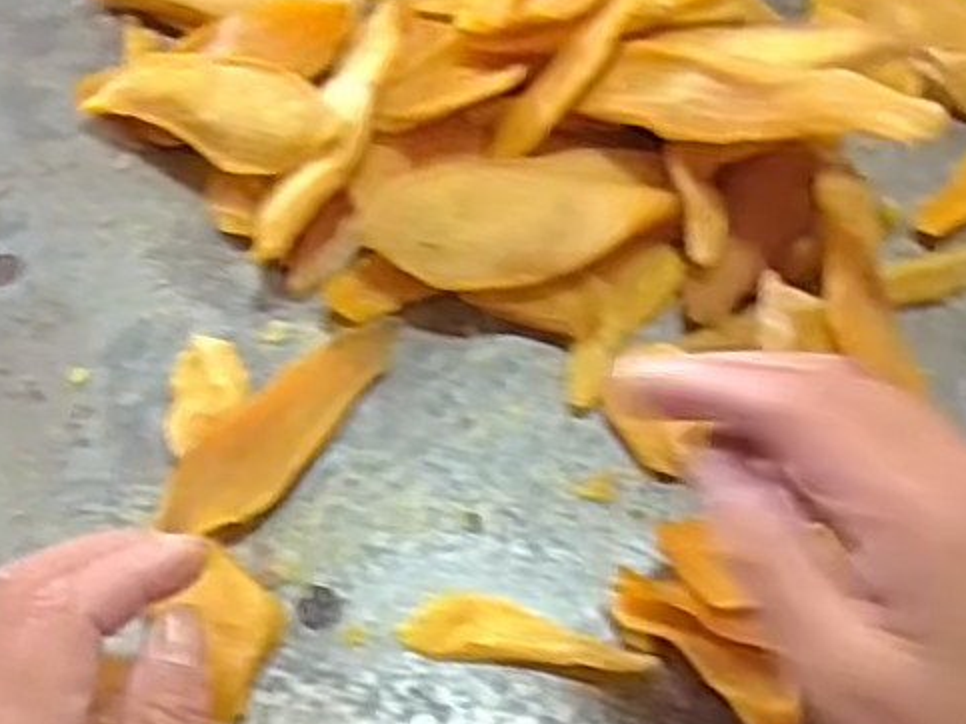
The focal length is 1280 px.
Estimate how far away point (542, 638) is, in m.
0.374
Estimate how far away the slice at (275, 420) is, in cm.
42.8
